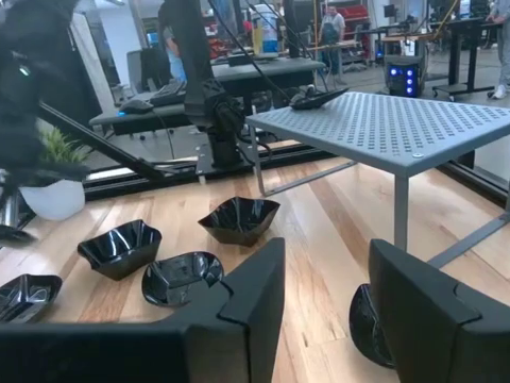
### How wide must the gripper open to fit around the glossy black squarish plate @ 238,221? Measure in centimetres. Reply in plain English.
Maybe 9.1 cm.

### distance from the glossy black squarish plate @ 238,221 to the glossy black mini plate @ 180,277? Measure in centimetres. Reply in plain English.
I'd say 12.8 cm.

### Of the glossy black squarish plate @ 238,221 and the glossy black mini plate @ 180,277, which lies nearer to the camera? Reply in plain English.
I'd say the glossy black mini plate.

